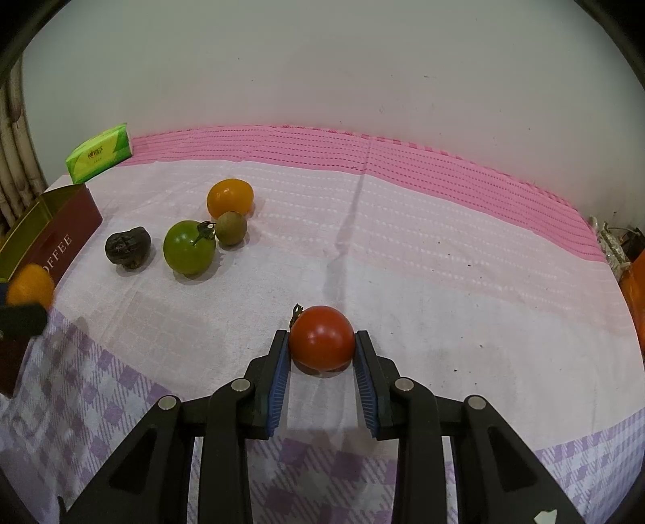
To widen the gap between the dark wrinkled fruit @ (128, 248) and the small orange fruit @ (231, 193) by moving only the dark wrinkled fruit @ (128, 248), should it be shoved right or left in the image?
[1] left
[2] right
[1]
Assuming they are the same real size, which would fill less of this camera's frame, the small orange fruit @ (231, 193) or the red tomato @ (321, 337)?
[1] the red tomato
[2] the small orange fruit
[2]
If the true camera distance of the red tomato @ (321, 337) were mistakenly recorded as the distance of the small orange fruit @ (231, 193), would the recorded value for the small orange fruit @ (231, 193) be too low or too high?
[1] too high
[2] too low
[2]
